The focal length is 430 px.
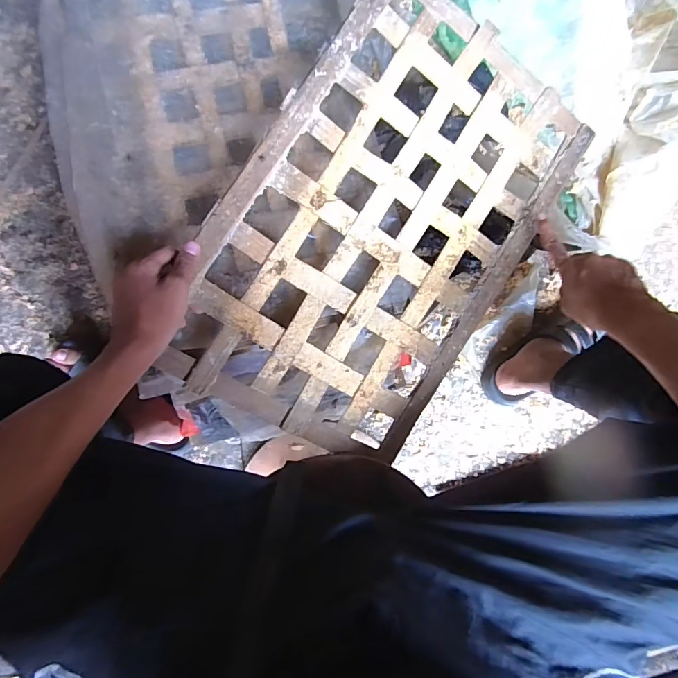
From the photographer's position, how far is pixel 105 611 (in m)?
0.322

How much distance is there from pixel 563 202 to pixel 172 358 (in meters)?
0.653

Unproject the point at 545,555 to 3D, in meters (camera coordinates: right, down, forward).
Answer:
(0.183, 0.191, 0.377)

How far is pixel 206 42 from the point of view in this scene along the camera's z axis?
0.553m

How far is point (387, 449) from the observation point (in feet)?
1.788

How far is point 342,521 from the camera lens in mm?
421

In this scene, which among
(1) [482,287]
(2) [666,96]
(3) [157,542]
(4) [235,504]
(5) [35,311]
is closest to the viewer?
(3) [157,542]

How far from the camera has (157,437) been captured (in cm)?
66.0

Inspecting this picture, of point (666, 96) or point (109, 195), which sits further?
point (666, 96)

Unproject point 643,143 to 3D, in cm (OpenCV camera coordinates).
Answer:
(49.3, -31.5, 67.8)

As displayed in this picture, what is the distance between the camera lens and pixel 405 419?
1.799ft

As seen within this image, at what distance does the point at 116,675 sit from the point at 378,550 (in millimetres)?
217

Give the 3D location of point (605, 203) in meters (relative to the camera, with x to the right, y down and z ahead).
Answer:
(0.443, -0.225, 0.699)

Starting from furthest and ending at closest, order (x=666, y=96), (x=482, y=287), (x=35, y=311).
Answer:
1. (x=35, y=311)
2. (x=666, y=96)
3. (x=482, y=287)

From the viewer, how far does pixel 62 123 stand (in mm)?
522

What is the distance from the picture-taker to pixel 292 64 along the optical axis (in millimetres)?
561

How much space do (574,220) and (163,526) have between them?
73.2 centimetres

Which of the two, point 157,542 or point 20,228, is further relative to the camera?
point 20,228

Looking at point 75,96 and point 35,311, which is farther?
point 35,311

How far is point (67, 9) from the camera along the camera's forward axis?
0.529m

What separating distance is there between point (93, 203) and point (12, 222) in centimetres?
42.5

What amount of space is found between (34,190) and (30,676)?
2.477ft

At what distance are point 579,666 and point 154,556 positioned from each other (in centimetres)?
36.0
